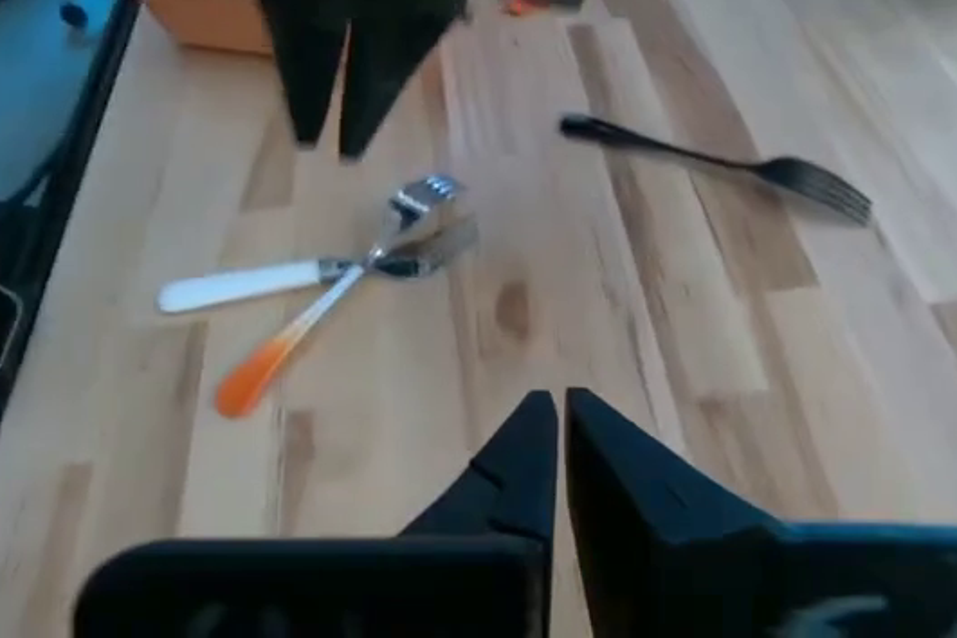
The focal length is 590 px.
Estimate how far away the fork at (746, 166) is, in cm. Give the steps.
Real size ≈ 17.1 cm
Opposite edges: (574, 115), (869, 203)
Size in pixels = sqrt((869 - 574)^2 + (203 - 115)^2) = 308 px
Depth = focal length * real size / size in pixels = 590 * 17.1 / 308 = 32.8 cm
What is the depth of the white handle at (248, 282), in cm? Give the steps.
Real size ≈ 8.6 cm
Opposite edges: (156, 301), (317, 269)
Size in pixels = sqrt((317 - 156)^2 + (301 - 269)^2) = 164 px
Depth = focal length * real size / size in pixels = 590 * 8.6 / 164 = 30.9 cm
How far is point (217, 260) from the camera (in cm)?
32.0
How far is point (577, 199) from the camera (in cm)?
32.6
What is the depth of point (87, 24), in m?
0.442
